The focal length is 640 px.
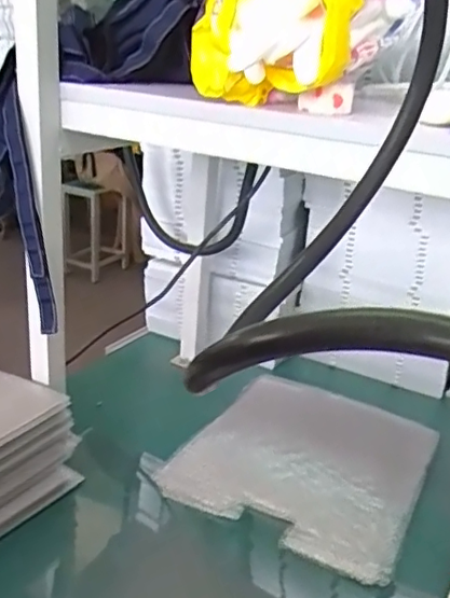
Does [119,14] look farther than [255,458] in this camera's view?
No

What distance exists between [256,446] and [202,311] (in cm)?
29.6

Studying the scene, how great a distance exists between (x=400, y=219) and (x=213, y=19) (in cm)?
49.5

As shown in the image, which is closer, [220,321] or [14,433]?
[14,433]

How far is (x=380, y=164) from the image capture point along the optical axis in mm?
211

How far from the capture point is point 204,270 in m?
1.013

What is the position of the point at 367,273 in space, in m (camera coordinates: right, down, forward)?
(0.219, -0.040, 0.989)

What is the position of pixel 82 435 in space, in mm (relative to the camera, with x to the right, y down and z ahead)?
(-195, 188, 858)

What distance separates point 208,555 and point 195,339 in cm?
56.0

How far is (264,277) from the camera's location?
101.5 centimetres

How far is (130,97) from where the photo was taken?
0.618 m

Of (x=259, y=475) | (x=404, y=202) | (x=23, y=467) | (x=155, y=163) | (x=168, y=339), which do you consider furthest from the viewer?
(x=168, y=339)

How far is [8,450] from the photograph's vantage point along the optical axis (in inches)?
26.07

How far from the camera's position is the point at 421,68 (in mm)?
198

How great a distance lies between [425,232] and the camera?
929mm

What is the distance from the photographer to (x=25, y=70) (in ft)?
2.056

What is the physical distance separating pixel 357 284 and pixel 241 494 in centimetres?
40.2

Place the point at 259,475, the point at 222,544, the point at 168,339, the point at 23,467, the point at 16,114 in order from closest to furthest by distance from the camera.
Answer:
the point at 16,114
the point at 23,467
the point at 259,475
the point at 168,339
the point at 222,544

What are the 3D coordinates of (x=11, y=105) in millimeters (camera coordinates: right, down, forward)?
(-211, -191, 621)

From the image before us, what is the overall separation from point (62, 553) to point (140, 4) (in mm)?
665

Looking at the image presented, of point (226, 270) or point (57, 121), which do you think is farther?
point (226, 270)

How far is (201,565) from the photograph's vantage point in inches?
53.24

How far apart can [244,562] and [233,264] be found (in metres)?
0.698
